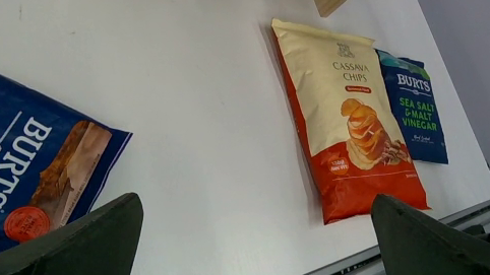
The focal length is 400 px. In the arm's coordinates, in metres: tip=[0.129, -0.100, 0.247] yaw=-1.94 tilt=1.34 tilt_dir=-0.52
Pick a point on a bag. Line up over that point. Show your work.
Bag: pixel (348, 129)
Spot straight below the gripper: (106, 273)
Gap right in the picture ≈ 0.253 m
Gap up in the picture ≈ 0.193 m
Picture right, in the arm's axes = (cos(yaw), sin(yaw)) = (cos(-1.94), sin(-1.94)) = (-0.361, -0.933)
Picture up, in the arm's axes = (-sin(yaw), cos(yaw)) = (0.933, -0.361)
Move = gap right × picture right + gap up × picture up = 0.253 × (-0.361, -0.933) + 0.193 × (0.933, -0.361) = (0.089, -0.306) m
Target = tip + move = (0.129, -0.100) + (0.089, -0.306) = (0.218, -0.406) m
Length of the move = √(0.089² + (-0.306)²) = 0.319 m
Lined up before the move (within 0.02 m)? 0.319 ≥ 0.02, so no
